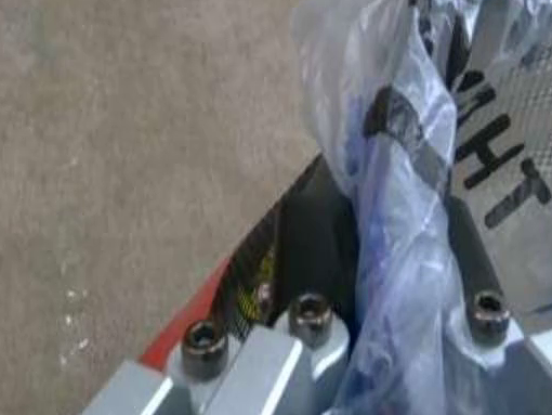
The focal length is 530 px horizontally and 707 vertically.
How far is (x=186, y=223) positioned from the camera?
0.545 metres

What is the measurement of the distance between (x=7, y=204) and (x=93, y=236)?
0.077 meters

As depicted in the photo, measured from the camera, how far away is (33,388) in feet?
1.410

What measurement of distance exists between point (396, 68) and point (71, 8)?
0.582m

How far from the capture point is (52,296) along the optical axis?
46.7 cm

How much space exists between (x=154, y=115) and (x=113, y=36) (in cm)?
9.8

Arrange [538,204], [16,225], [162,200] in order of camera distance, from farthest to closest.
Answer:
[162,200] → [16,225] → [538,204]

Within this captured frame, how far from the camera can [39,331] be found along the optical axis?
0.451m

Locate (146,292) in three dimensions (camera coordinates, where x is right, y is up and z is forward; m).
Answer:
(-0.118, -0.058, 0.498)

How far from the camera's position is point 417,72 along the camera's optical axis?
0.409ft

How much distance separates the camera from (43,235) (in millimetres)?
488

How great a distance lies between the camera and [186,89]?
24.73 inches

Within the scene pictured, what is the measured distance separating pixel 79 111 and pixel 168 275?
0.553 ft

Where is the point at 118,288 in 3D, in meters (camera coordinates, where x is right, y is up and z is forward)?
(-0.141, -0.055, 0.490)

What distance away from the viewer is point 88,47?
0.605m

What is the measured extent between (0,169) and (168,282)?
0.172 metres

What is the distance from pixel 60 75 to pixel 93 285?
0.638 feet

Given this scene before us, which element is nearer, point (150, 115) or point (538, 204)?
point (538, 204)

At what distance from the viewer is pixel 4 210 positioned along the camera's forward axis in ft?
1.597

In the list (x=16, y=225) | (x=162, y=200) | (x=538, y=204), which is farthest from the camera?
(x=162, y=200)

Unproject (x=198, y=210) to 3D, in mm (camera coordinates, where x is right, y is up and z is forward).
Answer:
(-79, -2, 559)

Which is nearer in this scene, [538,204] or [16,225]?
[538,204]
